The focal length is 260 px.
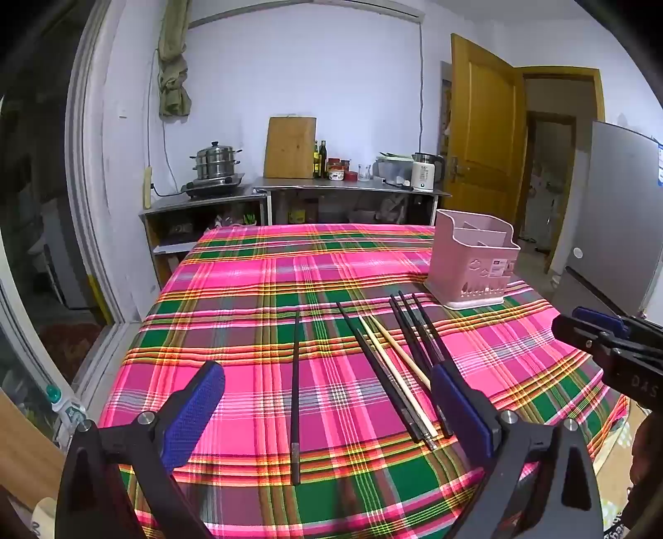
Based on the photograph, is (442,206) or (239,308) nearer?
(239,308)

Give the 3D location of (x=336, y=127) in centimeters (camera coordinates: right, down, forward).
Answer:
(5.2, -112.1, 150.6)

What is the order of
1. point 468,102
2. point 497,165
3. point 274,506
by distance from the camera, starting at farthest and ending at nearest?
point 497,165
point 468,102
point 274,506

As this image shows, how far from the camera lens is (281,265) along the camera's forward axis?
488 millimetres

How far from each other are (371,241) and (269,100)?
145.0 cm

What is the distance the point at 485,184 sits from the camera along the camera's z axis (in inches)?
59.39

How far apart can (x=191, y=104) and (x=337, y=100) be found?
1022 millimetres

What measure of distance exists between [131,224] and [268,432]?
1.36 m

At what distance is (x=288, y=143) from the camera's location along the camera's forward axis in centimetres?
147.0

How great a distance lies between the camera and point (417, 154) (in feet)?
4.32

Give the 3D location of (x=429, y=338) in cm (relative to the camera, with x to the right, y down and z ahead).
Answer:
(13.5, 6.4, 31.6)

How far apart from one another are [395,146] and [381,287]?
5.419ft

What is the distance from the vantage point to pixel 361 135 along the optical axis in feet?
5.11

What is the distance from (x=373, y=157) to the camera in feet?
5.41

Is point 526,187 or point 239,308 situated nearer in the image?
point 239,308

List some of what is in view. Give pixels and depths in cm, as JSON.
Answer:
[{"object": "table", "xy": [257, 265], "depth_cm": 48.3}, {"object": "single black chopstick", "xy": [296, 398], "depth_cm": 24.0}]

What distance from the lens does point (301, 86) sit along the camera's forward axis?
1.31m

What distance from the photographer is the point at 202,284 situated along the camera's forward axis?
16.22 inches
